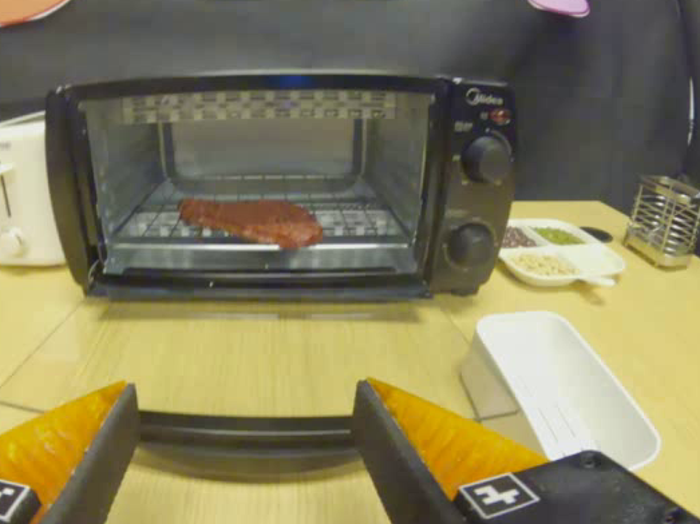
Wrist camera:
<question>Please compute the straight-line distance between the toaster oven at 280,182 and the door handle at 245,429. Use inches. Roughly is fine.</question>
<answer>14 inches</answer>
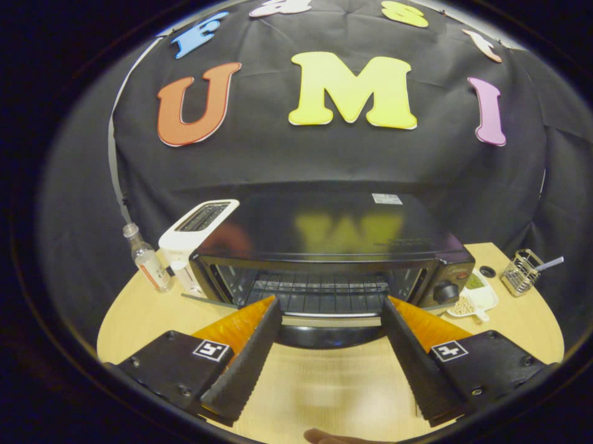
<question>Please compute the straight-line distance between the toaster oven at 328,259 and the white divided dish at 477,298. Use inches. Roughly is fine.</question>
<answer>14 inches</answer>
